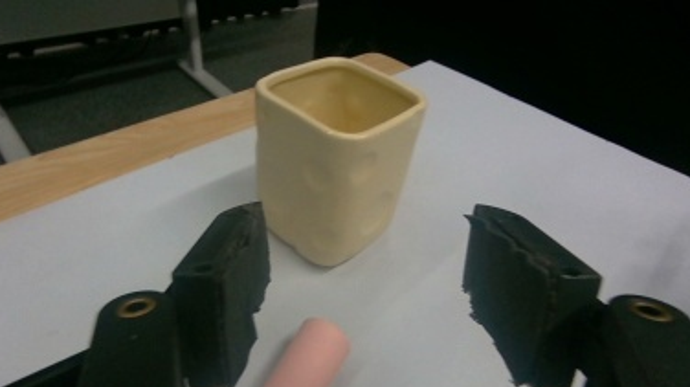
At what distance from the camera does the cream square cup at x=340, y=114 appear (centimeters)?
roughly 28.3 centimeters
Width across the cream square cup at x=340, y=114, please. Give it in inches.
roughly 3.8 inches
